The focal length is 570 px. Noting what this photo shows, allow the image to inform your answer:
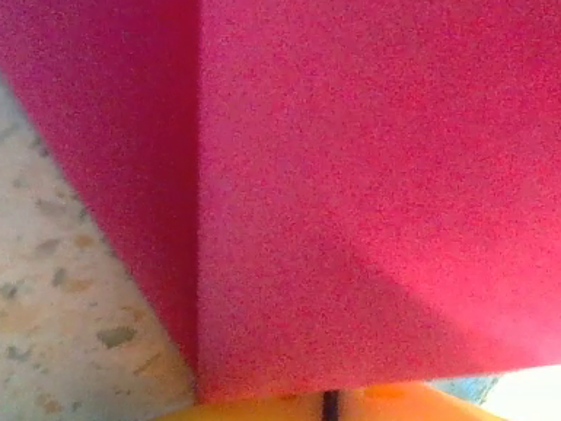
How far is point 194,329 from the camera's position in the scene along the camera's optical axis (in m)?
0.066

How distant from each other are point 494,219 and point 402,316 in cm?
1.7

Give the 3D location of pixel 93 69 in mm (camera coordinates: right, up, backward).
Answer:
(-14, 11, -43)

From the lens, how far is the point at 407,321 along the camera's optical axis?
0.238ft

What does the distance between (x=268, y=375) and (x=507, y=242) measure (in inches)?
1.36

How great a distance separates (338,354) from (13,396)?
3.6cm

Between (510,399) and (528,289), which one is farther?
(510,399)

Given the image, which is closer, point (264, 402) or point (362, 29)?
point (362, 29)

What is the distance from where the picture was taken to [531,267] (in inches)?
2.98

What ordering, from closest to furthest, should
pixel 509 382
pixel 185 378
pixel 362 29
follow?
pixel 362 29 < pixel 185 378 < pixel 509 382

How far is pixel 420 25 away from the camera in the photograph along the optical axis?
0.173ft

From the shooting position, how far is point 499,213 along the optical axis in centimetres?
6.8

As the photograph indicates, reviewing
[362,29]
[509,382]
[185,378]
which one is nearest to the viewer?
[362,29]

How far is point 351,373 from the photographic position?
75 mm

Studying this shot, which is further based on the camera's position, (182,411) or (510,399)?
(510,399)

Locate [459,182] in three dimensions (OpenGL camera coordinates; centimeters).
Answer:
(2.1, 0.3, -6.4)

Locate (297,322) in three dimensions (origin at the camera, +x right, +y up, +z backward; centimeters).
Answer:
(0.2, -1.3, -6.7)

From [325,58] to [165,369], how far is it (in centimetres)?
4.1

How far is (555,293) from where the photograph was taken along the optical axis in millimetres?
81

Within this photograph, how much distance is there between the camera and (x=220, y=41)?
0.047 metres

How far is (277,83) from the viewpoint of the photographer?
51mm

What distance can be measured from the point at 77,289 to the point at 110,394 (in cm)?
1.6
